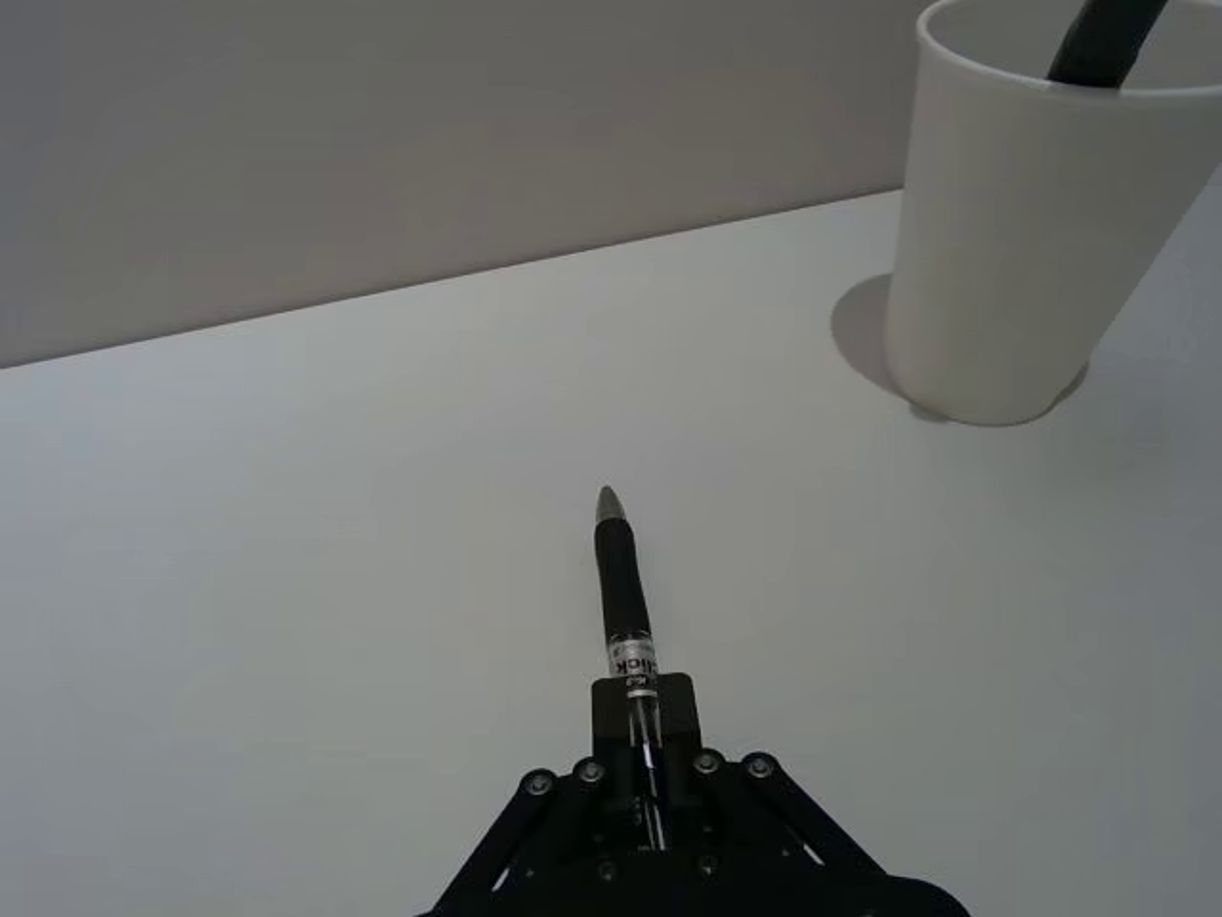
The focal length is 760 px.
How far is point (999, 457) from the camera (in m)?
0.233
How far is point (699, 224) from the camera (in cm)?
33.0
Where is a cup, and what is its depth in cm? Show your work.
Location: (1022, 230)
Endpoints: (905, 160), (1169, 236)
Size in the image = √((1169 - 905)² + (236 - 160)²) = 275 px
Actual size ≈ 6.8 cm
Depth = focal length × actual size / size in the image = 760 × 6.8 / 275 = 18.8 cm
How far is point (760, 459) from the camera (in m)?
0.237
